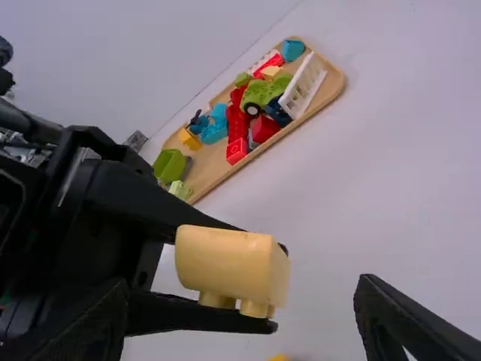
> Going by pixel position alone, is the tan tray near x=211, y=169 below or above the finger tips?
above
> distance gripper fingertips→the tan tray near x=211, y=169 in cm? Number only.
42.5
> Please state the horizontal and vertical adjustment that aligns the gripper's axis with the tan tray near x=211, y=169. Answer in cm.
left 5.4, down 12.8
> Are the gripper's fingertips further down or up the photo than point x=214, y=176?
down
